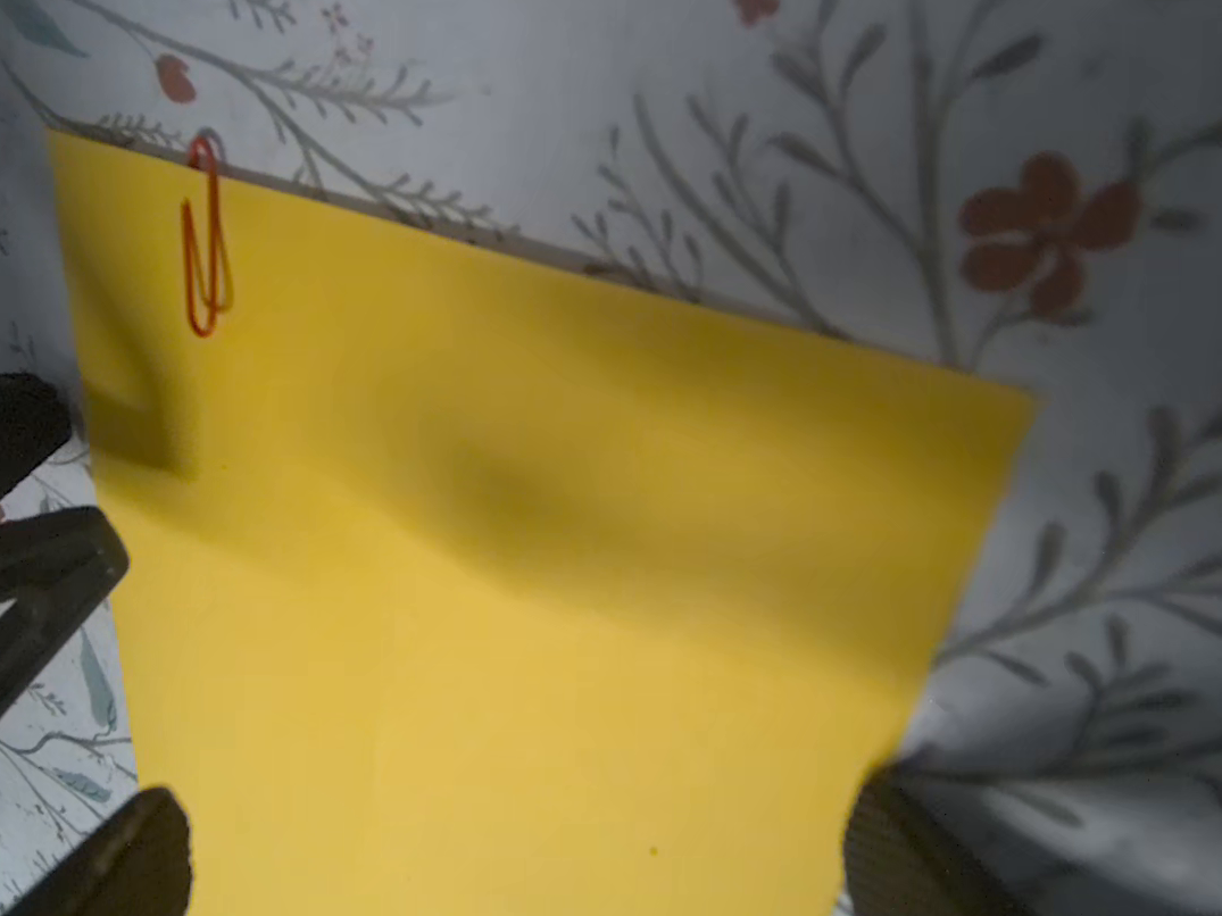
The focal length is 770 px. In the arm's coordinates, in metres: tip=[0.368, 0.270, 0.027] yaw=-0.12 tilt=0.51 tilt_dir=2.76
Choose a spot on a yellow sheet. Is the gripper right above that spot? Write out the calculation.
Yellow sheet: pixel (551, 538)
Spot straight below the gripper: (598, 729)
Error right in the picture: about -0.007 m
Error up in the picture: about 0.028 m
Picture right, in the arm's axes = (cos(yaw), sin(yaw)) = (cos(-0.12), sin(-0.12)) = (0.993, -0.120)
Picture up, in the arm's axes = (-sin(yaw), cos(yaw)) = (0.120, 0.993)
Move = error right * picture right + error up * picture up = -0.007 * (0.993, -0.120) + 0.028 * (0.120, 0.993) = (-0.004, 0.029) m
Target = tip + move = (0.368, 0.270) + (-0.004, 0.029) = (0.364, 0.299) m
Distance to move = sqrt((-0.004)^2 + 0.029^2) = 0.029 m
Lined up (within 0.02 m)? 0.029 >= 0.02, so no
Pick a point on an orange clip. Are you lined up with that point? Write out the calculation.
Orange clip: pixel (210, 291)
Spot straight below the gripper: (598, 729)
Error right in the picture: about -0.068 m
Error up in the picture: about 0.054 m
Picture right, in the arm's axes = (cos(yaw), sin(yaw)) = (cos(-0.12), sin(-0.12)) = (0.993, -0.120)
Picture up, in the arm's axes = (-sin(yaw), cos(yaw)) = (0.120, 0.993)
Move = error right * picture right + error up * picture up = -0.068 * (0.993, -0.120) + 0.054 * (0.120, 0.993) = (-0.061, 0.062) m
Target = tip + move = (0.368, 0.270) + (-0.061, 0.062) = (0.307, 0.332) m
Distance to move = sqrt((-0.061)^2 + 0.062^2) = 0.087 m
Lined up (within 0.02 m)? 0.087 >= 0.02, so no
